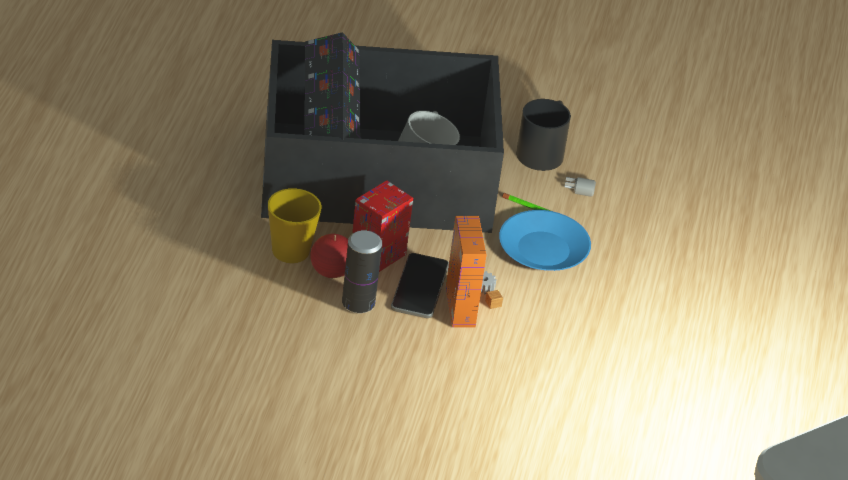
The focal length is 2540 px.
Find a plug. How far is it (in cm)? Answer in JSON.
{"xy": [581, 186], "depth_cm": 425.8}
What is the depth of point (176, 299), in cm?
398.1
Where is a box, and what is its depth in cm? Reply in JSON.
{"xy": [465, 271], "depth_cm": 391.8}
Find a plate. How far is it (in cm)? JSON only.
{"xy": [545, 240], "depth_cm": 417.0}
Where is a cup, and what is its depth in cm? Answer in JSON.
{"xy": [293, 223], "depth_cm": 400.1}
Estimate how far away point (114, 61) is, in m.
4.43
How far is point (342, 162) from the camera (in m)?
4.08
